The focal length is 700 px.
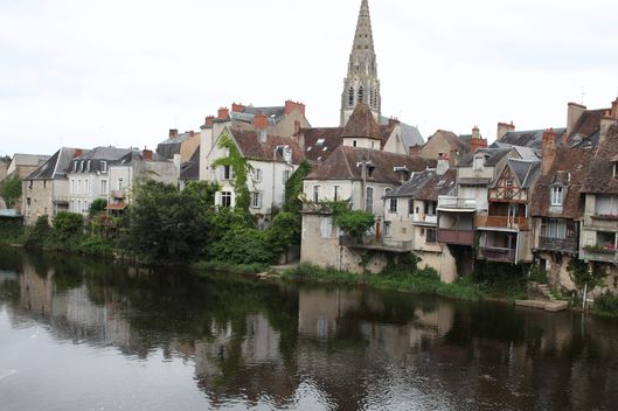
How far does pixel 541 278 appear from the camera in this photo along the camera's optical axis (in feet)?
127

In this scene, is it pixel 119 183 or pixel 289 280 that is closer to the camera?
pixel 289 280

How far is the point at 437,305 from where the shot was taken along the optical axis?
3916cm

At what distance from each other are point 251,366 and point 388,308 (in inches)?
530

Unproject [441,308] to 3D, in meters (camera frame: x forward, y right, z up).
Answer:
(38.26, 7.24, -5.67)

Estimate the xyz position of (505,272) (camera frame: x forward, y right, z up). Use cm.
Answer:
(4033, 1135, -389)

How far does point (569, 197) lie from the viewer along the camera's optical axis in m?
38.1

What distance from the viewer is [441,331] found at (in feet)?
109

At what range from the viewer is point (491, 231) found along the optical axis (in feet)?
132

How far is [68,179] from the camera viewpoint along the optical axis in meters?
70.9

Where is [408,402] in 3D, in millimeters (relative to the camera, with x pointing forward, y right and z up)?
(23011, 3269, -6477)

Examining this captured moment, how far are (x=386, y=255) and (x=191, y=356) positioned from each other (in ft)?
68.0

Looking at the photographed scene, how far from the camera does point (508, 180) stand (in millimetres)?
39902

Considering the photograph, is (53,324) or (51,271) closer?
(53,324)

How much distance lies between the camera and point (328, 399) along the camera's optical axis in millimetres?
23093

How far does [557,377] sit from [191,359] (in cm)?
1402

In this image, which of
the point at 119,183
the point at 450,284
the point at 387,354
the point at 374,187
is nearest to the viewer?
the point at 387,354

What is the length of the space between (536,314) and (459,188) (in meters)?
9.26

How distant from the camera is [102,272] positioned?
5142 cm

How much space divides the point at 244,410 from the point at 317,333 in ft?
35.2

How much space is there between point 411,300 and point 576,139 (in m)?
17.5

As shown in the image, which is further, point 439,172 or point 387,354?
point 439,172

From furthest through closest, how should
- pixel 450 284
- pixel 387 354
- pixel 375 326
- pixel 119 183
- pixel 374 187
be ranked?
pixel 119 183 → pixel 374 187 → pixel 450 284 → pixel 375 326 → pixel 387 354
